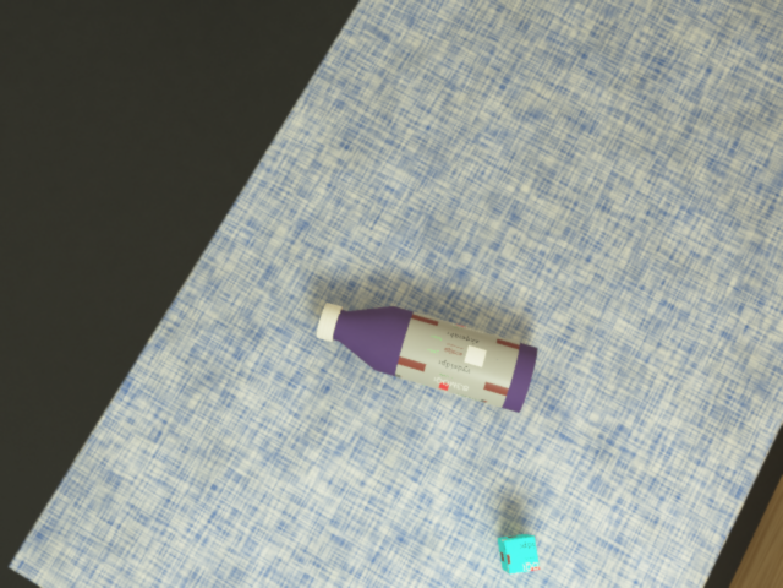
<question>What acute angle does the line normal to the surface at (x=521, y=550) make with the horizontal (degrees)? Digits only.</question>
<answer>90</answer>
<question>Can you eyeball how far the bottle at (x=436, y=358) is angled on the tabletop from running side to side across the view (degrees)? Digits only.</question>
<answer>17</answer>
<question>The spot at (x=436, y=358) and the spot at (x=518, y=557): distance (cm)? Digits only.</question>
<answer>16.4</answer>
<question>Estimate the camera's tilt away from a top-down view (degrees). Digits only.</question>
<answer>12</answer>
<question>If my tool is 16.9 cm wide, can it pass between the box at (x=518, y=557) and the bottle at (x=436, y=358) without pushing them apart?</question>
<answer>no</answer>
